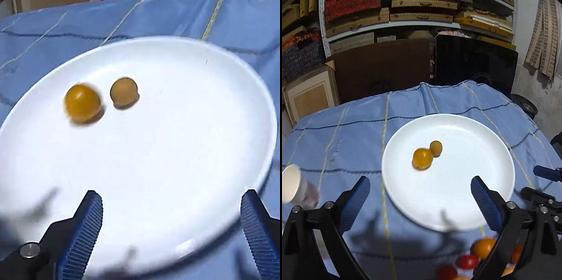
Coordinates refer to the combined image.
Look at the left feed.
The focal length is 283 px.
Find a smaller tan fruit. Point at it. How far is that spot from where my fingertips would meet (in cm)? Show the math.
Where the fingertips would meet: at (175, 201), depth ≈ 12.9 cm
Smaller tan fruit: at (124, 91), depth ≈ 27.7 cm
Ahead = object depth − fingertip depth = 27.7 − 12.9 = 14.8 cm
Right of the fingertips ≈ -4.9 cm
Down from the fingertips ≈ -6.8 cm
Total distance = √(ahead² + right² + down²) = √(14.8² + (-4.9)² + (-6.8)²) = 17.0 cm
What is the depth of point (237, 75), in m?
0.262
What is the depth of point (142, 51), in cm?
31.5
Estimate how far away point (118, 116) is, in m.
0.278
